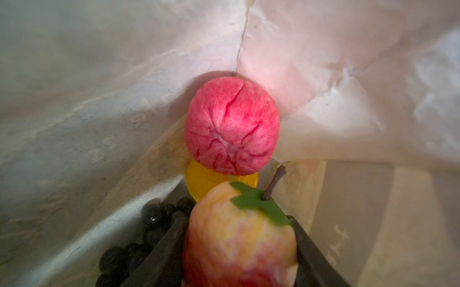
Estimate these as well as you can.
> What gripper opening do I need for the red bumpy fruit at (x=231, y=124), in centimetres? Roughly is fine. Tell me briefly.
Looks like 6 centimetres.
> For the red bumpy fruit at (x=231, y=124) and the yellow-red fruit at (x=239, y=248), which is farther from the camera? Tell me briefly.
the red bumpy fruit
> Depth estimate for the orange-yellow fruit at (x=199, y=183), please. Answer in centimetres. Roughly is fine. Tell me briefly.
That's 15 centimetres.
